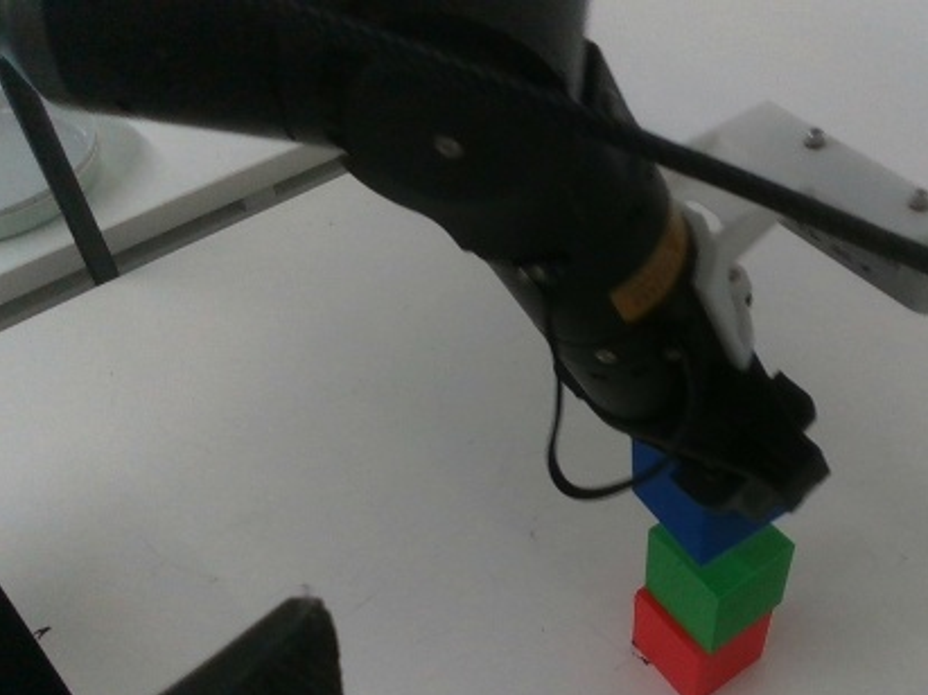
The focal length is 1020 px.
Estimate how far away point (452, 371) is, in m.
0.687
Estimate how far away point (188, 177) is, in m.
0.819
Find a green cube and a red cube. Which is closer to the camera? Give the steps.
Green cube: pixel (716, 596), depth ≈ 45.6 cm
Red cube: pixel (696, 669), depth ≈ 50.6 cm
Compare the depths: 45.6 < 50.6
Answer: green cube
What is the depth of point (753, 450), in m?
0.353
